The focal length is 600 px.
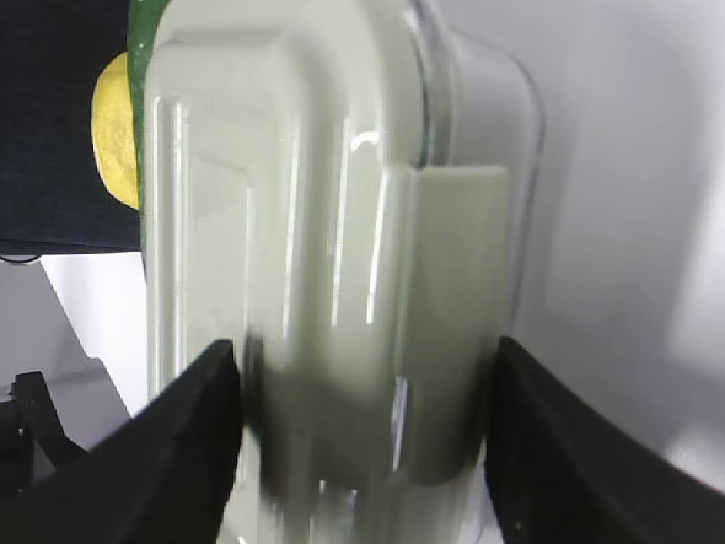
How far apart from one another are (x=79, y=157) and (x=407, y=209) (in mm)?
257

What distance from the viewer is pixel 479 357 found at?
0.337 feet

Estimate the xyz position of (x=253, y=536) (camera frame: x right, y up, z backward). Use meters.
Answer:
(-0.022, -0.053, -0.125)

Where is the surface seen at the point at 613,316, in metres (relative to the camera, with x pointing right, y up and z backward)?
(0.053, -0.009, -0.128)

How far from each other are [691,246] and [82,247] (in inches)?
11.92

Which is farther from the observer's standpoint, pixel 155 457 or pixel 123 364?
pixel 123 364

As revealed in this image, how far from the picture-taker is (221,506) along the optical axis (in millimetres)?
105

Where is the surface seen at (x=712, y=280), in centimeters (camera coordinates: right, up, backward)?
(6.4, -0.2, -11.1)

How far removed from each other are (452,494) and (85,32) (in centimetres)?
25.8

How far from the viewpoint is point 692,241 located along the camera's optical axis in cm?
11.3

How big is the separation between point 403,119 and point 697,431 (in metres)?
0.084

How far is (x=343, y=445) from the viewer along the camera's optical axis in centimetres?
10.1

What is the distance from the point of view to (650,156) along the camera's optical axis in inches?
4.64

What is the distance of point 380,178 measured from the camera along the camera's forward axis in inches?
3.42

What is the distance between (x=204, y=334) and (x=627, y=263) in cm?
9.3

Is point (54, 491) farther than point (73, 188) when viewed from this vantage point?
No

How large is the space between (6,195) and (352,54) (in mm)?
261

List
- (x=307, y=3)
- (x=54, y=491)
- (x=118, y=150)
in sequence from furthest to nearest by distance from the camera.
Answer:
(x=118, y=150) > (x=307, y=3) > (x=54, y=491)

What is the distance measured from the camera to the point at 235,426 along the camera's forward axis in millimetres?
110

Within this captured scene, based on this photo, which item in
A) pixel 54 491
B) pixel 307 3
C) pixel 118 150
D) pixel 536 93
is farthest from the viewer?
pixel 118 150

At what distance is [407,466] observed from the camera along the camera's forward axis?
0.331ft

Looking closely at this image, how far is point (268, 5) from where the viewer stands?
0.344ft
